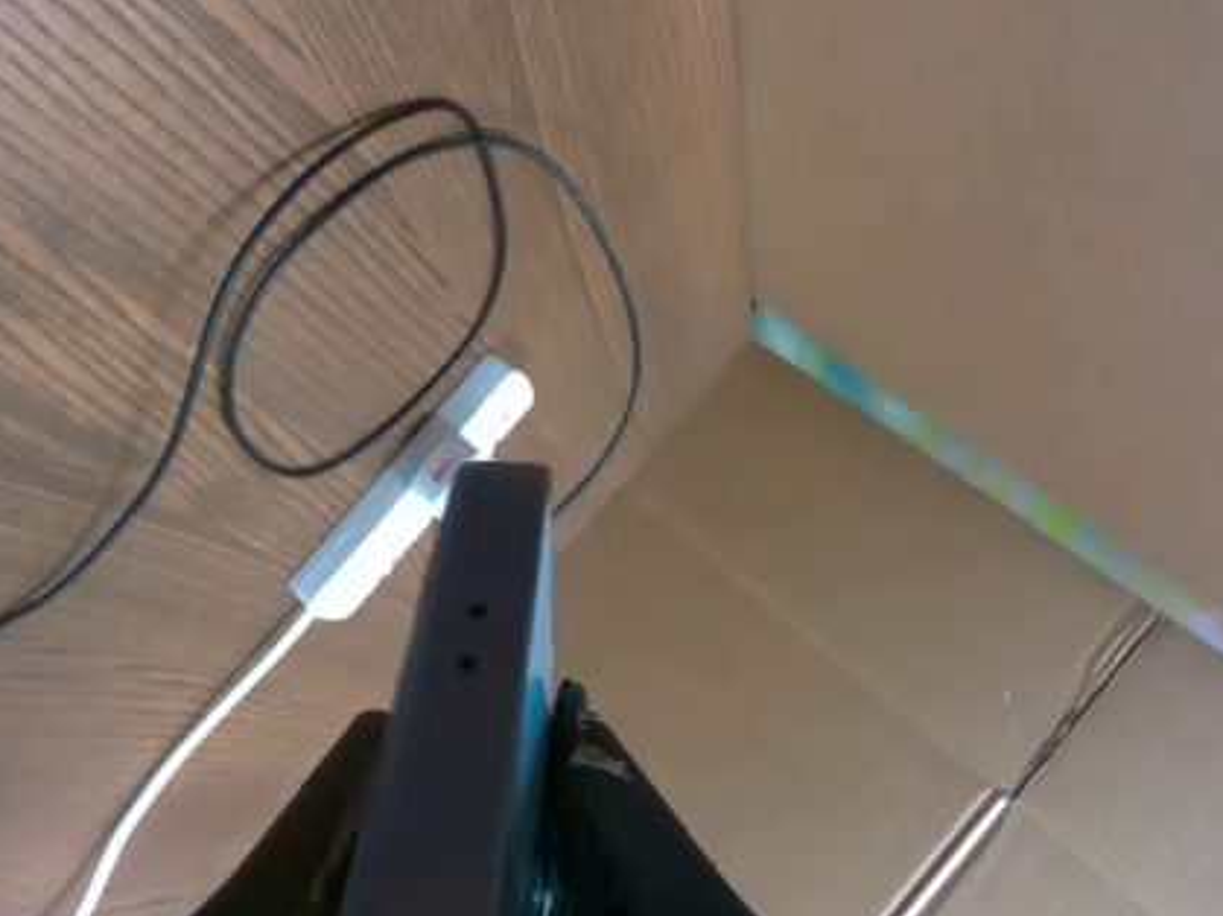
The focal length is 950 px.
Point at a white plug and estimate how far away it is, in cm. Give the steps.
Pixel: (348, 567)
Edges: (308, 612), (517, 372)
Size in pixels = sqrt((517 - 308)**2 + (612 - 372)**2) = 318 px
True size ~ 20.6 cm
Depth = focal length * true size / size in pixels = 950 * 20.6 / 318 = 61.5 cm
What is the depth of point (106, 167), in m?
0.344
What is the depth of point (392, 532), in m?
0.621
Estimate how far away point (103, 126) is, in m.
0.333
